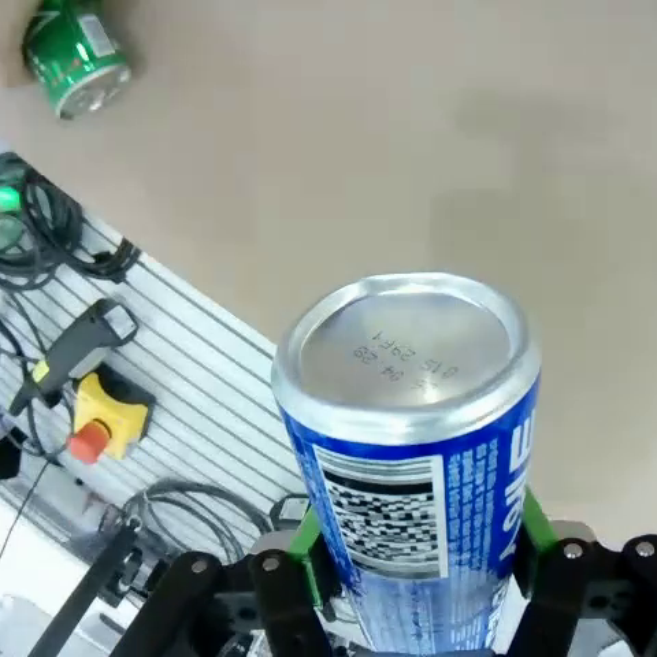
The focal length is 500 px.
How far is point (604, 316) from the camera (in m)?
0.209
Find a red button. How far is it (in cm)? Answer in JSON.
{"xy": [88, 446], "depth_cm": 41.2}
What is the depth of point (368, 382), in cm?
8.1
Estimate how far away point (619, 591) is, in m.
0.088
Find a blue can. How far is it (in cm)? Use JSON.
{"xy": [411, 438], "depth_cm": 7.4}
